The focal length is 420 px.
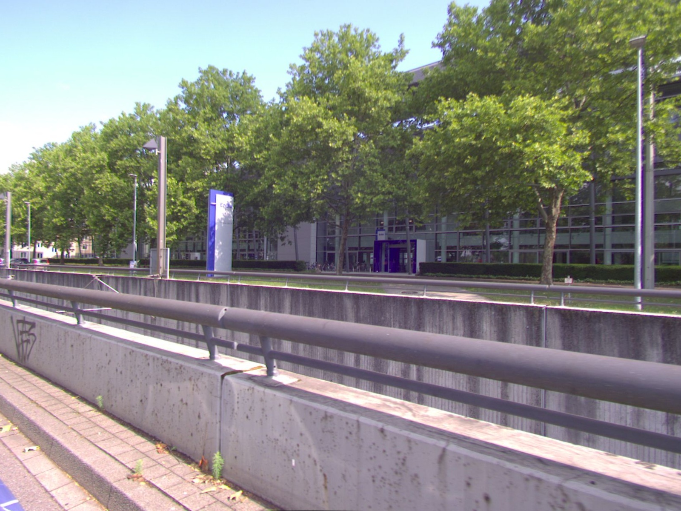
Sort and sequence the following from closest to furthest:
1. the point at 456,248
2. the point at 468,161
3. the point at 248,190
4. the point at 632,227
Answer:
the point at 468,161
the point at 248,190
the point at 632,227
the point at 456,248

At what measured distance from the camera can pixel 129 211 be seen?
41.7m

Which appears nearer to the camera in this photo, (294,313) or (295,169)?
(294,313)

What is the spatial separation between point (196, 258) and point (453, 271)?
52983 millimetres

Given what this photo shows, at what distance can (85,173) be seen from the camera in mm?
44004

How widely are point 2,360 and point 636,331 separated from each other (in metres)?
9.92

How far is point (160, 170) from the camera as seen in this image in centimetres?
3559

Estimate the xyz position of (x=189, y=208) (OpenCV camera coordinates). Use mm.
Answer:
(-11448, -3415, 31359)

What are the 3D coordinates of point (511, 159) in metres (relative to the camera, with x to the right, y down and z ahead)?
(6.73, -3.68, 17.32)

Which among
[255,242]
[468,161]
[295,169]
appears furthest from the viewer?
[255,242]

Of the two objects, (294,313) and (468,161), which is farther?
(468,161)

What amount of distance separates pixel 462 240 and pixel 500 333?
45.0 metres

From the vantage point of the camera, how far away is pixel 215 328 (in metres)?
15.2

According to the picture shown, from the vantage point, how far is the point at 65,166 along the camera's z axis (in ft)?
171

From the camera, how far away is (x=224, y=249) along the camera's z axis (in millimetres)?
28055

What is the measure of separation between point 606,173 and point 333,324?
11494mm

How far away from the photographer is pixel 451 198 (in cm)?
2191

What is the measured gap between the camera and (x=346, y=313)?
11.6m

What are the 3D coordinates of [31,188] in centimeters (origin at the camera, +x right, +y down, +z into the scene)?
(-4405, -924, 5770)

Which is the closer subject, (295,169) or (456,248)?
(295,169)

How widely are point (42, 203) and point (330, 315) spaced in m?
63.2

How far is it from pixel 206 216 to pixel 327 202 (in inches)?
391

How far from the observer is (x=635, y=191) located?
2140 cm
